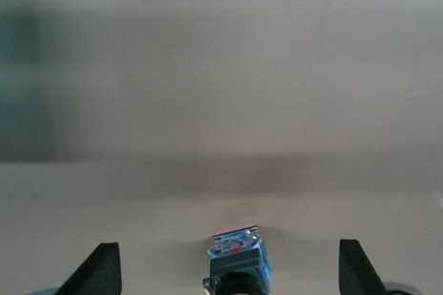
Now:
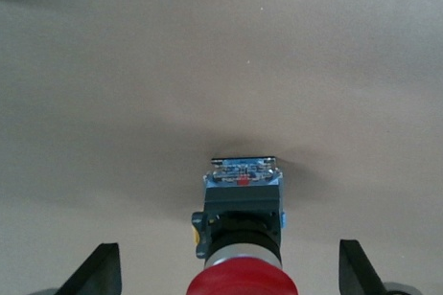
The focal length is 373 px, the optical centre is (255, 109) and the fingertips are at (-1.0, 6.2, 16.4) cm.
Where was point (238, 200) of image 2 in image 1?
[232, 264]
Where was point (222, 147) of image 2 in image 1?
[219, 226]
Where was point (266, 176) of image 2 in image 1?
[251, 242]
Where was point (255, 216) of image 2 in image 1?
[244, 274]
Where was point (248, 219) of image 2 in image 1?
[240, 277]
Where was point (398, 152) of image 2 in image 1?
[345, 205]
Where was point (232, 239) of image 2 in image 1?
[229, 292]
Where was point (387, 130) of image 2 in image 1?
[332, 191]
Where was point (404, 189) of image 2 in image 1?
[358, 230]
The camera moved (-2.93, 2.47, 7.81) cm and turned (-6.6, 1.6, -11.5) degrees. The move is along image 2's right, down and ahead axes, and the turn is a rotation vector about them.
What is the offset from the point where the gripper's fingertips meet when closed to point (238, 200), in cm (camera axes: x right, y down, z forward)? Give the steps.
In image 1: (232, 264)
Lens distortion: small
Corrected for the turn = (232, 264) rotated by (6.6, -1.6, 11.5) degrees = (197, 208)
Disparity in x = 197 - 238 = -41 px
Pixels from centre = 197 - 255 = -58 px
Depth = (focal length * move right - pixels from centre * move ahead) / disparity = (373 * (-2.93) - (-58) * 7.81) / (-41) = (-1092.89 - (-452.98)) / (-41) = -639.91 / (-41) = 15.6 cm
Right of the camera = (x - centre x) * depth / focal length = (238 - 255) * 15.6 / 373 = -0.7 cm
Down from the camera = (y - centre y) * depth / focal length = (200 - 109) * 15.6 / 373 = 3.8 cm
From the fingertips = (right, down, depth) - fingertips = (-0.7, 3.8, 15.6) - (-1.0, 6.2, 16.4) = (0.3, -2.4, -0.8) cm
Would the fingertips close on that exact spot? no
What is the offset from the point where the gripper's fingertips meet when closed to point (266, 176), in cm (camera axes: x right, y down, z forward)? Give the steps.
In image 1: (251, 242)
Lens distortion: small
Corrected for the turn = (251, 242) rotated by (6.6, -1.6, 11.5) degrees = (220, 191)
Disparity in x = 220 - 266 = -46 px
Pixels from centre = 220 - 255 = -35 px
Depth = (focal length * move right - pixels from centre * move ahead) / disparity = (373 * (-2.93) - (-35) * 7.81) / (-46) = (-1092.89 - (-273.35)) / (-46) = -819.54 / (-46) = 17.8 cm
Right of the camera = (x - centre x) * depth / focal length = (266 - 255) * 17.8 / 373 = 0.5 cm
Down from the camera = (y - centre y) * depth / focal length = (176 - 109) * 17.8 / 373 = 3.2 cm
From the fingertips = (right, down, depth) - fingertips = (0.5, 3.2, 17.8) - (-1.0, 6.2, 16.4) = (1.5, -3.0, 1.4) cm
Would the fingertips close on that exact spot? no
